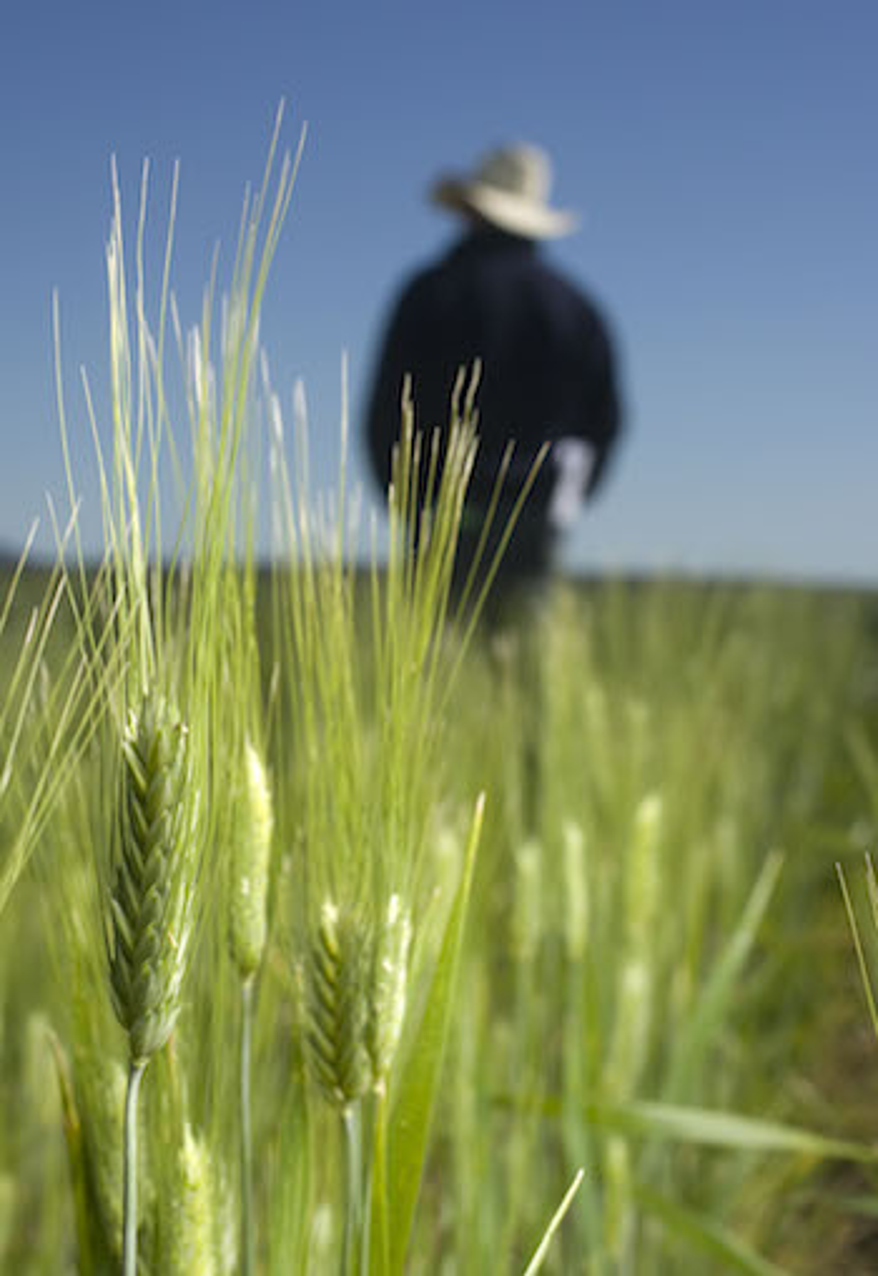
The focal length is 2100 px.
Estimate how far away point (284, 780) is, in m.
1.84
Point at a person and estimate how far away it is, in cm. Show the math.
Pixel: (513, 362)
Edge pixels: (487, 156), (523, 582)
Size in the image = sqrt((523 - 487)^2 + (582 - 156)^2) = 428 px
Actual size: about 101.3 cm
Distance from the camera = focal length * actual size / size in the image = 2100 * 101.3 / 428 = 497.0 cm
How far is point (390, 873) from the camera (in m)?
1.75
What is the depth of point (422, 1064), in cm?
174.7
